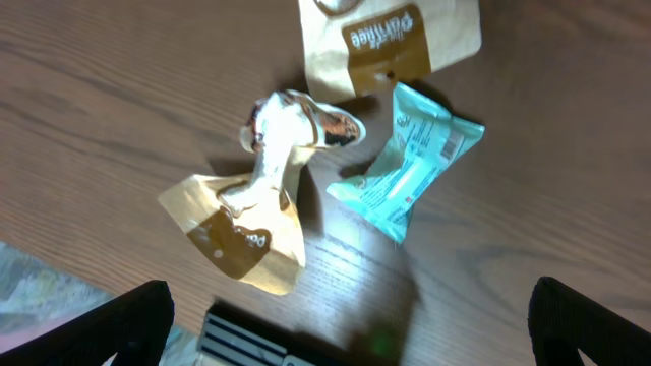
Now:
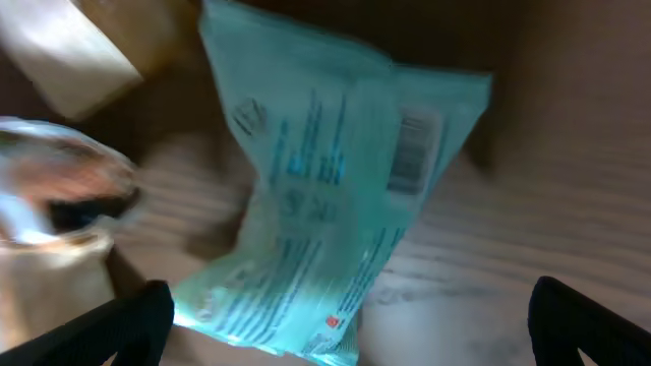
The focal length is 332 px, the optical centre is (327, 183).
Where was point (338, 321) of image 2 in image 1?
[410, 200]
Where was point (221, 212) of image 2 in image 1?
[361, 159]
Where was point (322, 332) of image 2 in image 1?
[402, 206]
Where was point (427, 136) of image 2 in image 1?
[458, 141]
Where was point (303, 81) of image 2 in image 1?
[421, 114]
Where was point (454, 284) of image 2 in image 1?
[455, 215]
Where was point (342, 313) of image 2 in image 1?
[413, 196]
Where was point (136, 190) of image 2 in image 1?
[353, 137]
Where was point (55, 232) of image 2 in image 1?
[326, 144]
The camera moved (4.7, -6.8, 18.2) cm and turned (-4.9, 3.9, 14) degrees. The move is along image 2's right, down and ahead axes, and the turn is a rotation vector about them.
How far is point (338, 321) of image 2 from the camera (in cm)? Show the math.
Same point in image 1: (410, 200)
Lens distortion: small
Corrected for the turn = (410, 200) rotated by (4.9, -3.9, -14) degrees = (385, 154)
Shift in y = 154 − 321 = -167 px
Pixels from centre = 154 − 183 = -29 px
Depth = (focal length × move down − pixels from centre × move ahead) ÷ shift = (332 × (-6.8) − (-29) × 18.2) ÷ (-167) = (-2257.6 − (-527.8)) ÷ (-167) = -1729.8 ÷ (-167) = 10.4 cm
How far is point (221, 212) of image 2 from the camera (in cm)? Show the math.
Same point in image 1: (361, 159)
Lens distortion: small
Corrected for the turn = (361, 159) rotated by (4.9, -3.9, -14) degrees = (328, 126)
Shift in x = 328 − 221 = 107 px
Pixels from centre = 328 − 327 = 1 px
Depth = (focal length × move right − pixels from centre × move ahead) ÷ shift = (332 × 4.7 − 1 × 18.2) ÷ 107 = (1560.4 − 18.2) ÷ 107 = 1542.2 ÷ 107 = 14.4 cm
